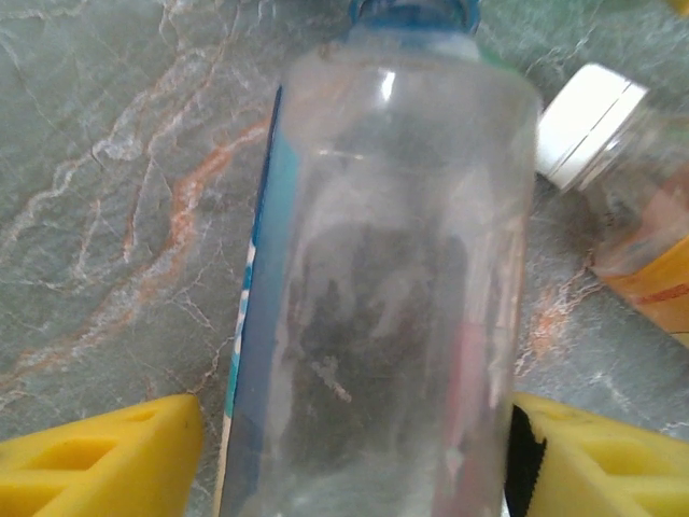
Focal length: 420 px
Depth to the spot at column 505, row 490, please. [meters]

Maybe 0.086 meters.

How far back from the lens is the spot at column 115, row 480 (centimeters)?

It's 6.4 centimeters away.

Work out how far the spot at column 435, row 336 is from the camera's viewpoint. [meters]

0.073 meters or so.

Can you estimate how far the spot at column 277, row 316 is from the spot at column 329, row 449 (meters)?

I'd say 0.024 meters.

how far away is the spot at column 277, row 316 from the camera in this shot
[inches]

Maybe 2.9 inches.

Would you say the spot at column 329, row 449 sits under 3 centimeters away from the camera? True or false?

False.

